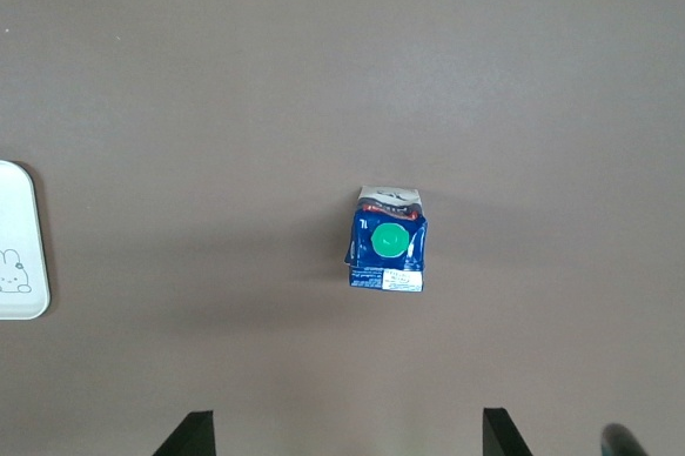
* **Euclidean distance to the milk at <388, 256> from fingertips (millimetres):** 267
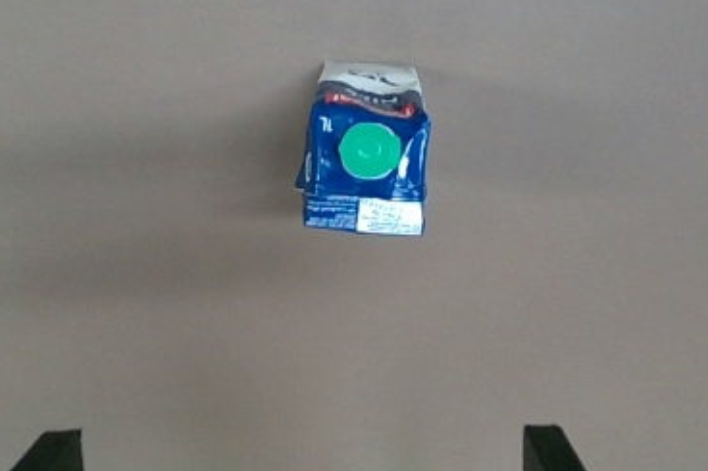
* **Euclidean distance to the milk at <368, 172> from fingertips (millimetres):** 267
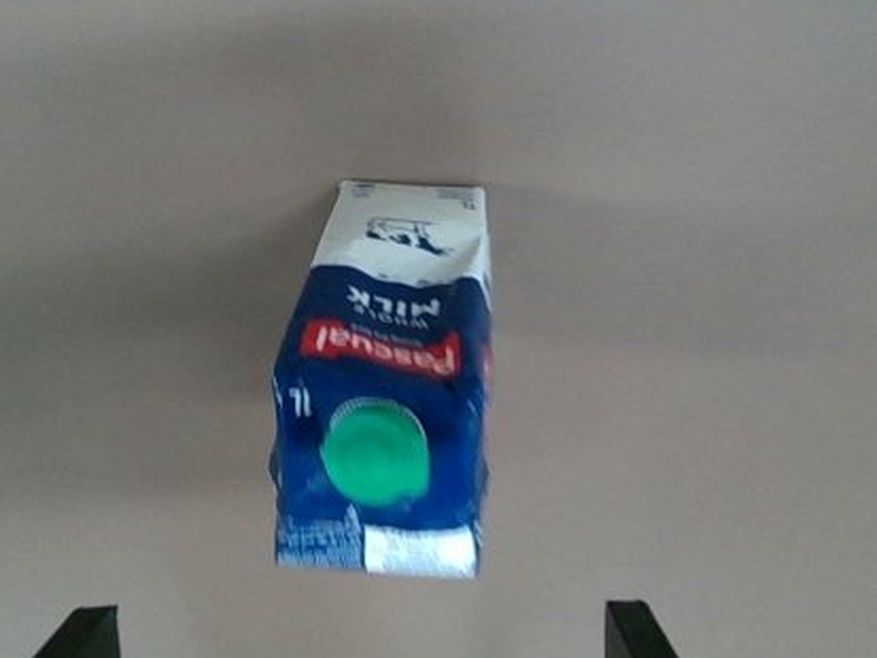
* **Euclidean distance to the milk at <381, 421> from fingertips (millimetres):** 99
